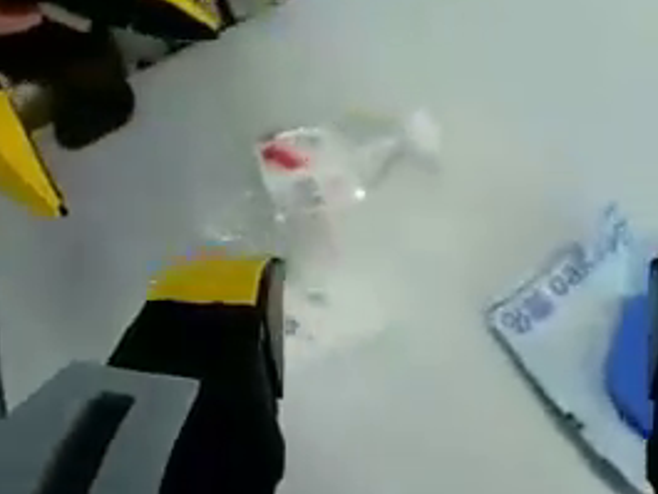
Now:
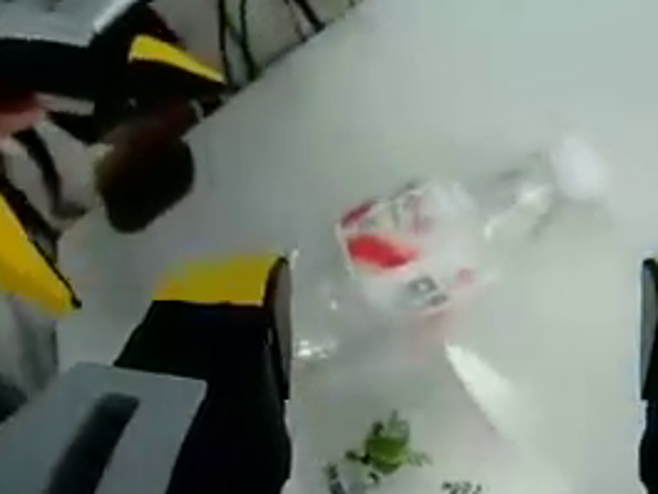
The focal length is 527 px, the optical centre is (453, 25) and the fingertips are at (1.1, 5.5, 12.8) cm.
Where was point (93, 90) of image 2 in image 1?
[92, 11]
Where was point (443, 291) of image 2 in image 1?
[322, 199]
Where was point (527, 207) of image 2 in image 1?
[383, 146]
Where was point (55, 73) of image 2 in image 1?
out of view
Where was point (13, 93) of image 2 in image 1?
out of view
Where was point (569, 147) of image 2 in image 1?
[418, 117]
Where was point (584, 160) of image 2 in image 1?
[427, 127]
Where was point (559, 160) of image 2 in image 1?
[409, 125]
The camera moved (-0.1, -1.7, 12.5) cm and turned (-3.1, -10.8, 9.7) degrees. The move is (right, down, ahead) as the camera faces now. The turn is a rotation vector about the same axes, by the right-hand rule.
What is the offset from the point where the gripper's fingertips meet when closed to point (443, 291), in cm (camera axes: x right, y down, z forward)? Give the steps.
In image 1: (322, 199)
Lens distortion: too large to triangulate
Estimated depth ≈ 20.1 cm
Right of the camera ≈ -0.4 cm
Down from the camera ≈ 11.2 cm
From the fingertips = (right, down, depth) − fingertips = (-0.4, 11.2, 20.1) − (1.1, 5.5, 12.8) = (-1.5, 5.7, 7.3) cm
Between the fingers? no
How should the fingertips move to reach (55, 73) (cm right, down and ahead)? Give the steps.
In image 1: out of view, so can't triangulate
Estimated depth ≈ 18.8 cm
Right of the camera ≈ -18.0 cm
Down from the camera ≈ 2.2 cm
From the fingertips = (right, down, depth) − fingertips = (-18.0, 2.2, 18.8) − (1.1, 5.5, 12.8) = (-19.1, -3.3, 6.0) cm
Between the fingers? no
